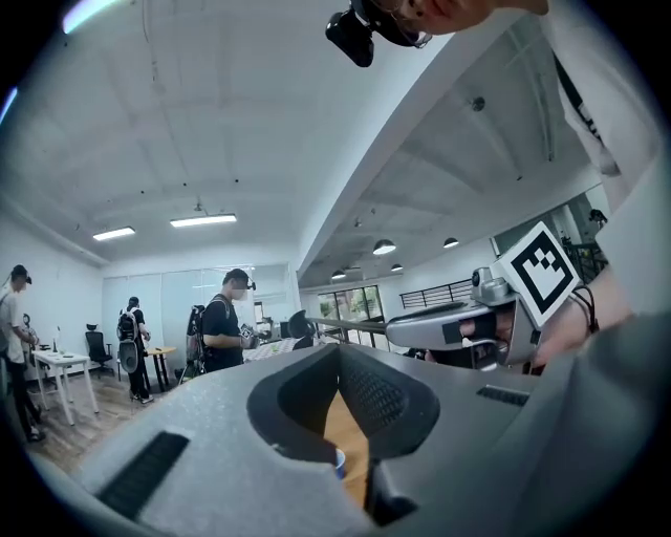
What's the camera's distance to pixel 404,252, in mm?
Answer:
7146 mm
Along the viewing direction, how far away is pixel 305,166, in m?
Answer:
2.396 m
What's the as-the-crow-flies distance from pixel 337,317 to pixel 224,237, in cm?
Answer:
514.1 cm
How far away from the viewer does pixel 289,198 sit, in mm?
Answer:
3398 mm
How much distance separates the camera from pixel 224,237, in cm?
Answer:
337.5 cm
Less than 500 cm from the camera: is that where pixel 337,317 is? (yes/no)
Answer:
no
